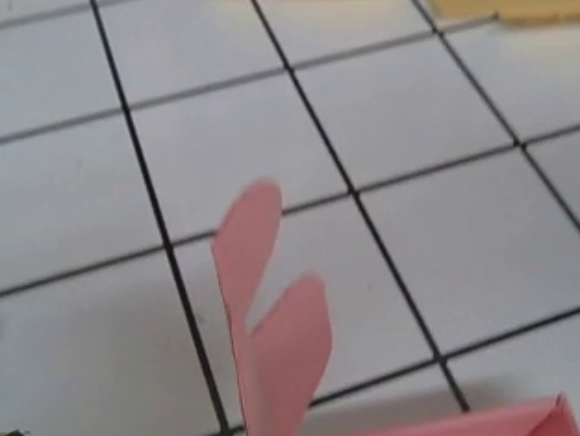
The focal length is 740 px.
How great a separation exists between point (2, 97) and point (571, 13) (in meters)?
0.35

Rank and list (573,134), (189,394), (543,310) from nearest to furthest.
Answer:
(189,394), (543,310), (573,134)

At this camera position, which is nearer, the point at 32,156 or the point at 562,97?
the point at 32,156

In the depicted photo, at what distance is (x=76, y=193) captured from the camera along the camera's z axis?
1.260ft

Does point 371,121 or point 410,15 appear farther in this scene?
point 410,15

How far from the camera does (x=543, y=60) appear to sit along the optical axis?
445 mm

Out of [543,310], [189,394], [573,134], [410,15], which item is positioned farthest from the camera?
[410,15]

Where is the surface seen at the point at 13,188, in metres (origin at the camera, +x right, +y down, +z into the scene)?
(-0.146, -0.016, 0.386)

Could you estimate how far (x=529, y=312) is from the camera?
34.3 centimetres

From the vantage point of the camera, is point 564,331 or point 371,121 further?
point 371,121

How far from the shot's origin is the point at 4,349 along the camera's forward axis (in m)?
0.33

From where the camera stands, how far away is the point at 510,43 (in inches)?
17.88

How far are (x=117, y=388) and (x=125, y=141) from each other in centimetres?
14.5

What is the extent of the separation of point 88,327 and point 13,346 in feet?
0.11

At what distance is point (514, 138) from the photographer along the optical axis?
409mm

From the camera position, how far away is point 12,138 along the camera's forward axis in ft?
1.33

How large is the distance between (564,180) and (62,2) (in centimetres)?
33.1

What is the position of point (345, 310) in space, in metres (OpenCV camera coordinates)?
(0.026, 0.043, 0.343)

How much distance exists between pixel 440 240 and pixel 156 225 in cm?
14.3

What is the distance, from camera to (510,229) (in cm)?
37.1

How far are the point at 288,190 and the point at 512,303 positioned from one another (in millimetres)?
125

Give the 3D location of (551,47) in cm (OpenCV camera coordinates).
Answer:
(16.2, -10.6, 45.2)

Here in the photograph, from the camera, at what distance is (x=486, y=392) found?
0.32 meters
